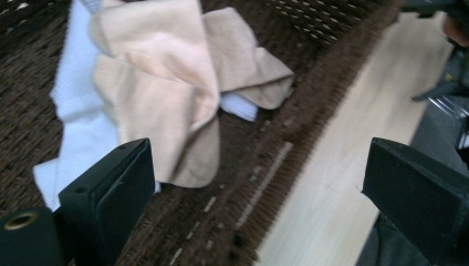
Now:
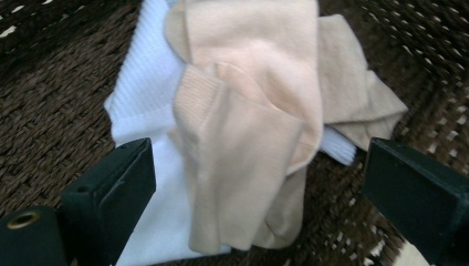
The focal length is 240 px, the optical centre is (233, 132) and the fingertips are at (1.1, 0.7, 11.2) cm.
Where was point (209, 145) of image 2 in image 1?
[121, 107]
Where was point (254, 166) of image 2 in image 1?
[162, 121]
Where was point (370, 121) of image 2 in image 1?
[261, 84]
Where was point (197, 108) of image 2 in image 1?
[108, 82]
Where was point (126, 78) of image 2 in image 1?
[63, 71]
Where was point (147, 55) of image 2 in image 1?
[78, 53]
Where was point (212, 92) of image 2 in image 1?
[118, 70]
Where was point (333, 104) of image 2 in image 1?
[232, 75]
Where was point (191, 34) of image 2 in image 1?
[107, 33]
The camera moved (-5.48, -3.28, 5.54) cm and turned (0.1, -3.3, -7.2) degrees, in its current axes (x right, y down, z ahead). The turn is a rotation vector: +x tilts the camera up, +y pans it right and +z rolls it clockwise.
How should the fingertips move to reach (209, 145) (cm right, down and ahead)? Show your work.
Same point in image 1: (121, 107)
Lens distortion: small
Corrected for the turn = (121, 107) rotated by (-0.1, 3.3, 7.2) degrees = (141, 95)
Parallax in x = 141 - 209 = -68 px
Pixels from centre = 141 - 233 = -92 px
Depth = (focal length * move right - pixels from centre * move ahead) / parallax = (240 * (-5.48) - (-92) * 5.54) / (-68) = (-1315.2 - (-509.68)) / (-68) = -805.52 / (-68) = 11.8 cm
Right of the camera = (x - centre x) * depth / focal length = (209 - 233) * 11.8 / 240 = -1.2 cm
Down from the camera = (y - centre y) * depth / focal length = (145 - 132) * 11.8 / 240 = 0.6 cm
From the fingertips = (right, down, depth) - fingertips = (-1.2, 0.6, 11.8) - (1.1, 0.7, 11.2) = (-2.3, -0.1, 0.6) cm
Is that point where the fingertips would close? maybe
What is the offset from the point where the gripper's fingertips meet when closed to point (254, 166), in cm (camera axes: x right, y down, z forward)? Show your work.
Same point in image 1: (162, 121)
Lens distortion: small
Corrected for the turn = (162, 121) rotated by (-0.1, 3.3, 7.2) degrees = (179, 114)
Parallax in x = 179 - 254 = -75 px
Pixels from centre = 179 - 233 = -54 px
Depth = (focal length * move right - pixels from centre * move ahead) / parallax = (240 * (-5.48) - (-54) * 5.54) / (-75) = (-1315.2 - (-299.16)) / (-75) = -1016.04 / (-75) = 13.5 cm
Right of the camera = (x - centre x) * depth / focal length = (254 - 233) * 13.5 / 240 = 1.2 cm
Down from the camera = (y - centre y) * depth / focal length = (166 - 132) * 13.5 / 240 = 1.9 cm
From the fingertips = (right, down, depth) - fingertips = (1.2, 1.9, 13.5) - (1.1, 0.7, 11.2) = (0.1, 1.2, 2.3) cm
Is that point where the fingertips would close? no
